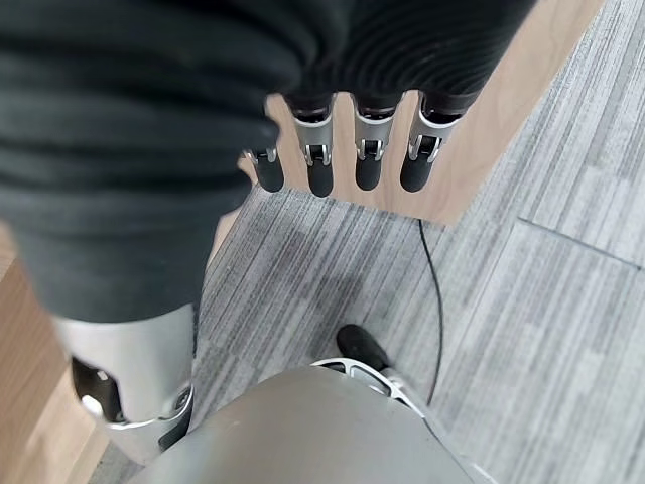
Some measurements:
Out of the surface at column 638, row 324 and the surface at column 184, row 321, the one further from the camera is the surface at column 638, row 324.
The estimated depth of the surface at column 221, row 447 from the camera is 4.9 in.
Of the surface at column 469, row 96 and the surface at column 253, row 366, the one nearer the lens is the surface at column 469, row 96.
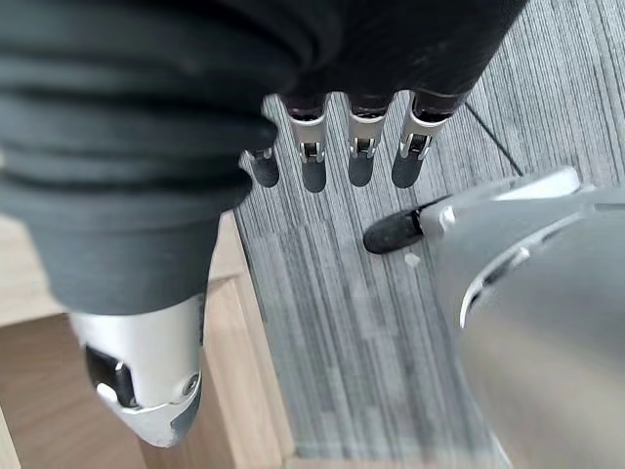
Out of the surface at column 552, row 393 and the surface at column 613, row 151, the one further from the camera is the surface at column 613, row 151.
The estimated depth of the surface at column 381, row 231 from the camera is 22.8 in.
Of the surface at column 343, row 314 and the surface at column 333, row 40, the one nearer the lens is the surface at column 333, row 40.
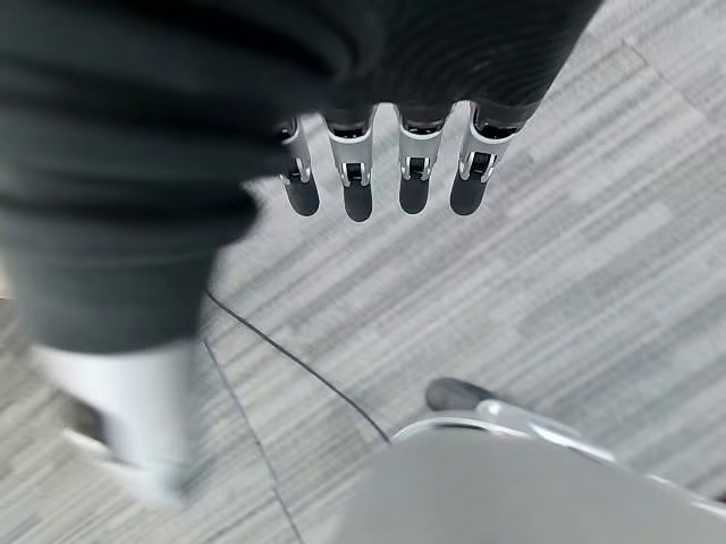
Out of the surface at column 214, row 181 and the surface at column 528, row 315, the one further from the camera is the surface at column 528, row 315.
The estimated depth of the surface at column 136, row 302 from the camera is 3.0 in.
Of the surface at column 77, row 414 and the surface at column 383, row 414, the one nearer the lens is the surface at column 77, row 414.
